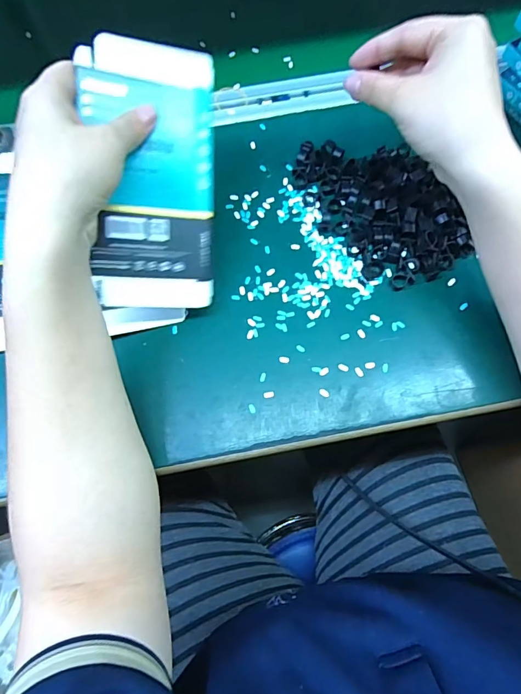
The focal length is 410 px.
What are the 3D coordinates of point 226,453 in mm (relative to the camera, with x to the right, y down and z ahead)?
(-25, 77, 301)

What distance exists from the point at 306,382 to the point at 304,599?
14.9cm

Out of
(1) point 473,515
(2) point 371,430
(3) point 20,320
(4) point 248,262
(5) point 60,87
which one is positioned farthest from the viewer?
(1) point 473,515

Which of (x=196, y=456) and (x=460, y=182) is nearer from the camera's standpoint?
(x=460, y=182)

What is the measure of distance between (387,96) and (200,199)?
0.145 meters

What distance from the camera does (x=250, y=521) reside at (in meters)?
1.058

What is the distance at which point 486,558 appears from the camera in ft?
1.478

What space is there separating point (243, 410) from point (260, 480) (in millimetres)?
912

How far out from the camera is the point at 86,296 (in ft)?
0.786

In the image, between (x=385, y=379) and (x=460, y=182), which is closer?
(x=460, y=182)

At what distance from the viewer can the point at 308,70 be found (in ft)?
1.334

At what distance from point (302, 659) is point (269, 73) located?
0.478m

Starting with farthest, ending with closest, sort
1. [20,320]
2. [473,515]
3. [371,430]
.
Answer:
[473,515], [371,430], [20,320]

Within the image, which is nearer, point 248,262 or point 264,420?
point 264,420

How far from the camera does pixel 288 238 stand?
35.2cm

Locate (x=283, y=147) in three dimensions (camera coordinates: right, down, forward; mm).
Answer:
(21, -183, 378)

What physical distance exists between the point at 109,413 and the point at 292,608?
6.88 inches

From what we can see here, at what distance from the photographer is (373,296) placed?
0.334 metres

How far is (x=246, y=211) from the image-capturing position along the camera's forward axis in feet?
1.179

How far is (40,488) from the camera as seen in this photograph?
0.233 metres

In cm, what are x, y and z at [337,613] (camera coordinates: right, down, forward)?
(4.9, 17.0, 26.3)

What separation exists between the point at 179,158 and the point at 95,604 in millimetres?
291

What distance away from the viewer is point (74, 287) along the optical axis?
0.228 metres
